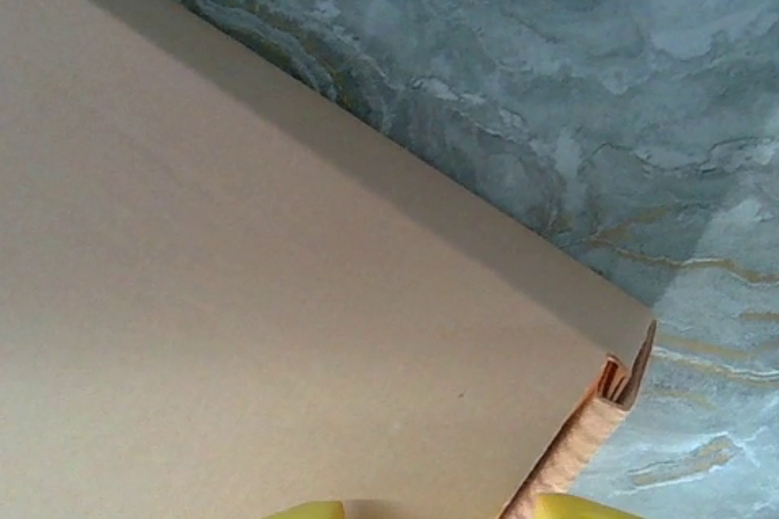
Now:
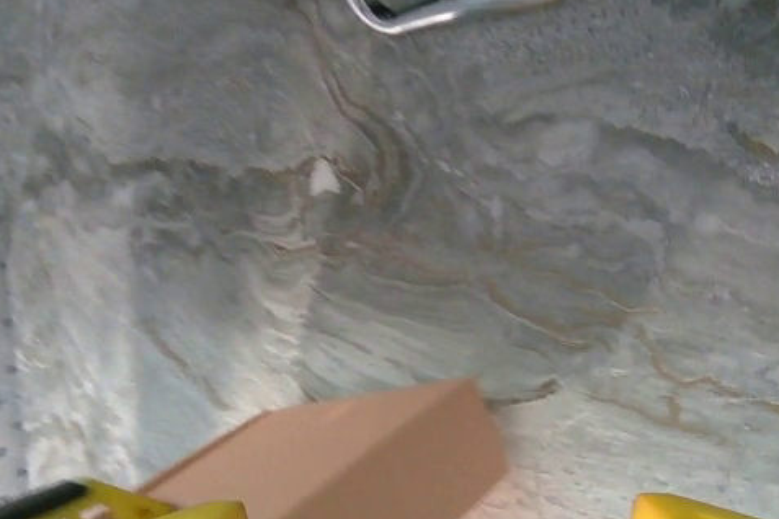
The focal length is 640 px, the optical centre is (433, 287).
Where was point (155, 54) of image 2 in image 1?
out of view
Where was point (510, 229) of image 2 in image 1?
[601, 188]
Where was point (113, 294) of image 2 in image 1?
out of view
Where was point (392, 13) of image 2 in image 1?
out of view
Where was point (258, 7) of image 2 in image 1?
out of view
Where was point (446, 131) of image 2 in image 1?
[435, 22]
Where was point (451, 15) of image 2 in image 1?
out of view
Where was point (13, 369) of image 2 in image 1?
out of view
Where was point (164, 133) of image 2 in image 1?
out of view
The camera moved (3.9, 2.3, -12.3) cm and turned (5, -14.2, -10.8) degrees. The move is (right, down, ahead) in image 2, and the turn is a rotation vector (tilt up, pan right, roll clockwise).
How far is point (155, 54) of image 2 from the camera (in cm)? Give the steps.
Same point in image 1: out of view, so can't triangulate
Depth ≈ 41.2 cm
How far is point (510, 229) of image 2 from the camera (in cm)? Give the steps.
Same point in image 1: (601, 188)
Lens distortion: small
Without the rotation = (601, 188) rotated by (-5, 14.2, 10.8) degrees = (796, 289)
Parallax in x = 796 − 510 = 286 px
Pixels from centre = 796 − 433 = 363 px
Depth = (focal length × move right − pixels from centre × move ahead) / parallax = (640 × 3.9 − 363 × (-12.3)) / 286 = (2496 − (-4464.9)) / 286 = 6960.9 / 286 = 24.3 cm
